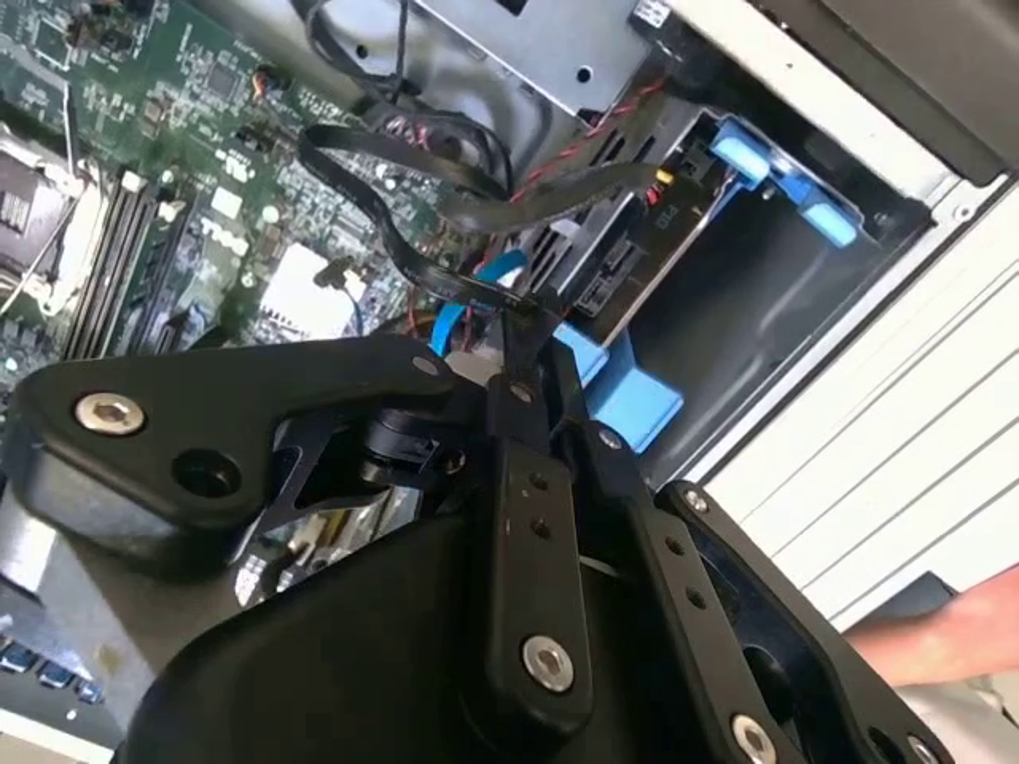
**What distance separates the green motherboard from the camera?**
approx. 332 mm

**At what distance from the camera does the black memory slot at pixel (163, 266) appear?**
approx. 340 mm

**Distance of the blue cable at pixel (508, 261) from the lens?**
approx. 248 mm

